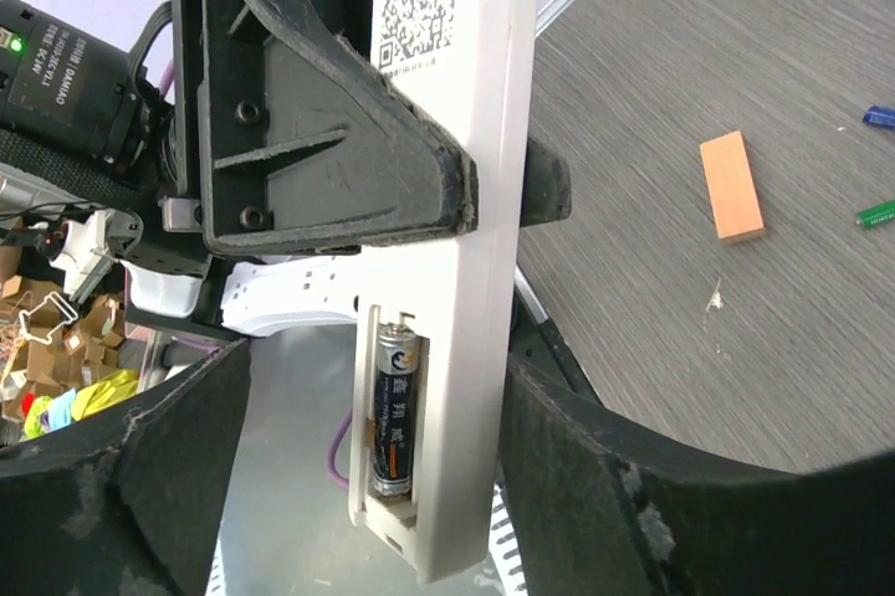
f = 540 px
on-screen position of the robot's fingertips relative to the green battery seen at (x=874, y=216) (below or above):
below
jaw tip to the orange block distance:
332 mm
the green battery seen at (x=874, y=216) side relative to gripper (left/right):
right
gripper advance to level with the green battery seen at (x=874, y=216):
148 mm
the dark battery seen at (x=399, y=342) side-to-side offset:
8 mm right
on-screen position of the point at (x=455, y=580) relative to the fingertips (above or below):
below
